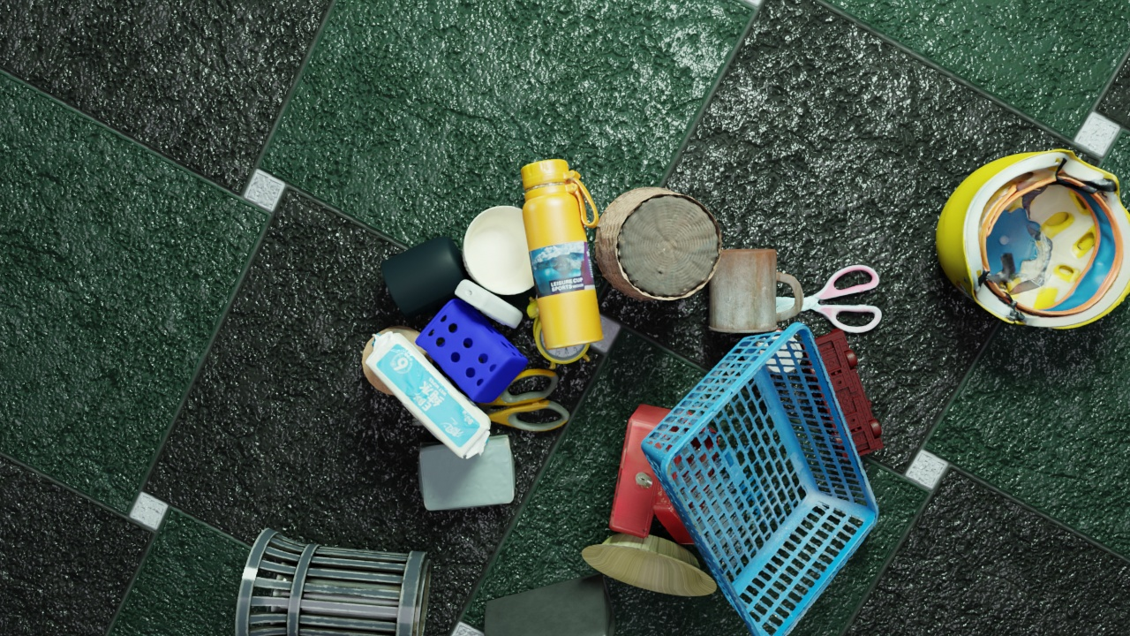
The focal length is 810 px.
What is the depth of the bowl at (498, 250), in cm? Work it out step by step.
Edge pixels: (501, 205), (501, 295)
True size across the view ≈ 11.9 cm
Size in pixels = 295 - 205 = 90 px
Depth = focal length * true size / size in pixels = 810 * 11.9 / 90 = 107.1 cm
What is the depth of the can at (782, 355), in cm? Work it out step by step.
Edge pixels: (801, 343), (773, 373)
True size across the view ≈ 5.4 cm
Size in pixels = sqrt((801 - 773)^2 + (373 - 343)^2) = 41 px
Depth = focal length * true size / size in pixels = 810 * 5.4 / 41 = 106.7 cm
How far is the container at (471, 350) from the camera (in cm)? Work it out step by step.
Edge pixels: (433, 317), (507, 388)
True size across the view ≈ 13.6 cm
Size in pixels = sqrt((507 - 433)^2 + (388 - 317)^2) = 103 px
Depth = focal length * true size / size in pixels = 810 * 13.6 / 103 = 107.0 cm
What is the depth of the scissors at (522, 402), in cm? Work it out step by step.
Edge pixels: (487, 411), (568, 411)
True size across the view ≈ 11.3 cm
Size in pixels = 568 - 487 = 81 px
Depth = focal length * true size / size in pixels = 810 * 11.3 / 81 = 113.0 cm
